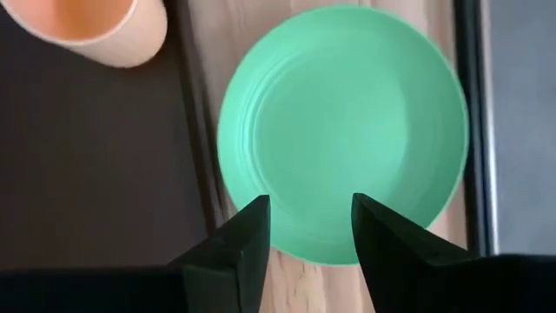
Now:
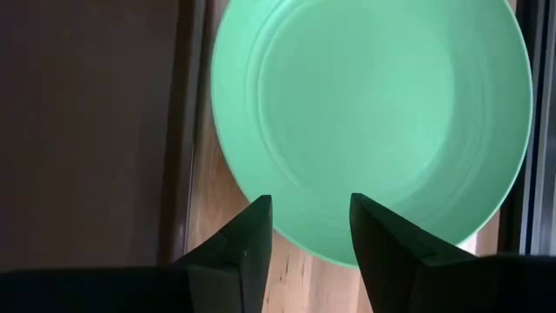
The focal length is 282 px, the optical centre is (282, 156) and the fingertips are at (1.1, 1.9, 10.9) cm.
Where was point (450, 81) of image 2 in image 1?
[404, 110]
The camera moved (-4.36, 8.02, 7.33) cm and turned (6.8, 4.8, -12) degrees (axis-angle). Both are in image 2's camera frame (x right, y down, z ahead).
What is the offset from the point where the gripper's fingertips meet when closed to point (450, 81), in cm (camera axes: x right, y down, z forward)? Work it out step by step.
Match in image 1: (404, 110)
Lens distortion: small
Corrected for the turn = (404, 110) rotated by (-6.8, -4.8, 12) degrees = (379, 167)
Disparity in y = 167 - 81 = 86 px
Pixels from centre = 167 - 156 = 11 px
Depth = (focal length * move down - pixels from centre * move ahead) / disparity = (282 * 8.02 - 11 * 7.33) / 86 = (2261.64 - 80.63) / 86 = 2181.01 / 86 = 25.4 cm
Right of the camera ≈ 15.3 cm
Down from the camera ≈ -6.9 cm
From the fingertips = (right, down, depth) - fingertips = (15.3, -6.9, 25.4) - (1.1, 1.9, 10.9) = (14.2, -8.8, 14.5) cm
Between the fingers? no
